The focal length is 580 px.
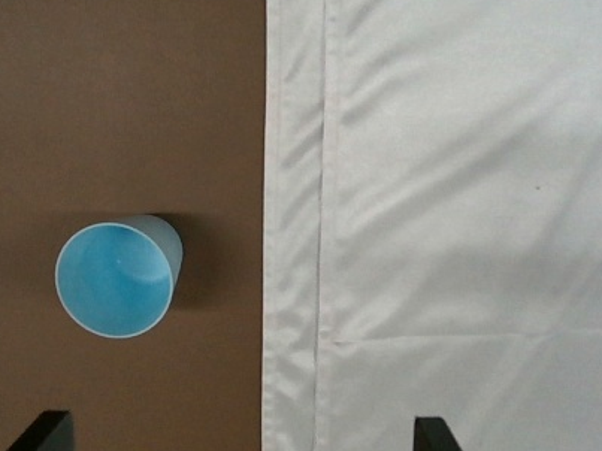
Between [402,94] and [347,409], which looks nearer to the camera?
[402,94]

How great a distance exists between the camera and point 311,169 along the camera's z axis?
431mm

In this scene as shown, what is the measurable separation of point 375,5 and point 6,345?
1.275ft

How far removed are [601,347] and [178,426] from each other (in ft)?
1.13

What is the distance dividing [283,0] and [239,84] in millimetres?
66

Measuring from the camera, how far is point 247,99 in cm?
42.1

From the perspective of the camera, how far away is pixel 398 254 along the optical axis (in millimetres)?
444

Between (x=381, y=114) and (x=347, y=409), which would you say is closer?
(x=381, y=114)

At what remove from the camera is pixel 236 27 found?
16.16 inches

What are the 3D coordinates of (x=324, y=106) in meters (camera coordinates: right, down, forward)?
(0.017, -0.086, 0.419)

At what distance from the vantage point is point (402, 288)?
1.474ft

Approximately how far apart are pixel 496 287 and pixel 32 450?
0.39 meters

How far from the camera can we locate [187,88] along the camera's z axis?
0.42m

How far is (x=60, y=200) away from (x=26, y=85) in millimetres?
88

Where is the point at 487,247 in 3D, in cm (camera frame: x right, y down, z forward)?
(14.1, 1.6, 44.2)

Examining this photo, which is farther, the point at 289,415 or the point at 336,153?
the point at 289,415

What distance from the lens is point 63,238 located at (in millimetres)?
442

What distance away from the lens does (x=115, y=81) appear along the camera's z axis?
418 millimetres

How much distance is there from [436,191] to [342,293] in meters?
0.10

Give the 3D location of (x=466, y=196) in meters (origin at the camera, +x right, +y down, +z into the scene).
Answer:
(0.123, -0.022, 0.435)

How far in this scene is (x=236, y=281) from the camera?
17.70 inches
